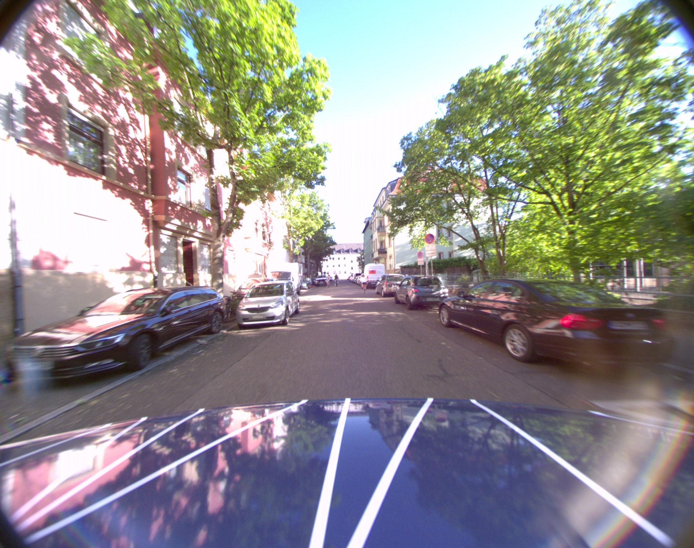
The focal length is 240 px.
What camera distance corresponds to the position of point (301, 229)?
78.7 feet

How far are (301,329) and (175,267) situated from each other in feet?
26.1

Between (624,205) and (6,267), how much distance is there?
14781mm

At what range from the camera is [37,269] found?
6.23 meters

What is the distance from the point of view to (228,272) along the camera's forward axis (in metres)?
16.8

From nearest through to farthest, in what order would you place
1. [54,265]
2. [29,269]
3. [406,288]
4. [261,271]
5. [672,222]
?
[672,222]
[29,269]
[54,265]
[406,288]
[261,271]

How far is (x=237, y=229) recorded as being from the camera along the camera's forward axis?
10416mm

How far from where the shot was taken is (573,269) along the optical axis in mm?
7375

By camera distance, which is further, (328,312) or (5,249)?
(328,312)

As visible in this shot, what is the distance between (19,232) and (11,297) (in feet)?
5.16

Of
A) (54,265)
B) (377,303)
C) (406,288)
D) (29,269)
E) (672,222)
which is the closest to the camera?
(672,222)

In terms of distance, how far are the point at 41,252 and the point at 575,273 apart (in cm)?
1505

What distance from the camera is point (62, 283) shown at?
6.75 metres

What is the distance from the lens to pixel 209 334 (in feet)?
23.0

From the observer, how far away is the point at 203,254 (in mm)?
14113

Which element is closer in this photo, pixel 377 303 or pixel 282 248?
pixel 377 303

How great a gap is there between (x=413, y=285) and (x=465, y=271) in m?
21.1

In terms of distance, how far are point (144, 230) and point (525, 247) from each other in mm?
14813

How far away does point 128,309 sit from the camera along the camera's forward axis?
607cm

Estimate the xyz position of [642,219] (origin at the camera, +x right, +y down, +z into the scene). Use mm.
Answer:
(6658, -1291, 5512)

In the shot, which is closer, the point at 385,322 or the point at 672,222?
the point at 672,222

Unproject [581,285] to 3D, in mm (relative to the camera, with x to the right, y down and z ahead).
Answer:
(8217, 315, 8592)

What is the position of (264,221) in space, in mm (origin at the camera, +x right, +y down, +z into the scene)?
(-8139, -5373, 23554)
